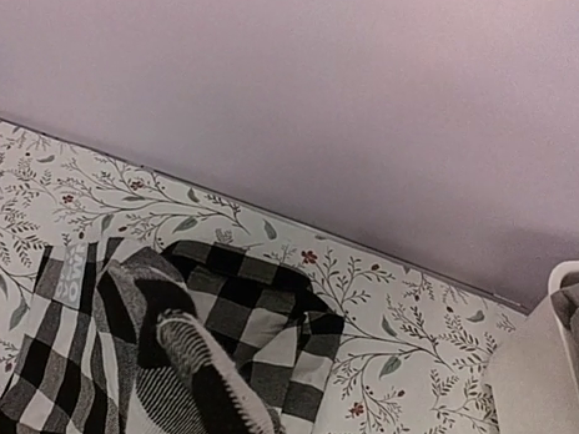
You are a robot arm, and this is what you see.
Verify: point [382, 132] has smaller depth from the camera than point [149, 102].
Yes.
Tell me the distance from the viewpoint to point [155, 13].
Around 38.0 cm.
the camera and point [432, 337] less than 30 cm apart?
No.
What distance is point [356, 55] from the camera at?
Around 35.4 cm.
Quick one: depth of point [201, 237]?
Around 48.6 cm.
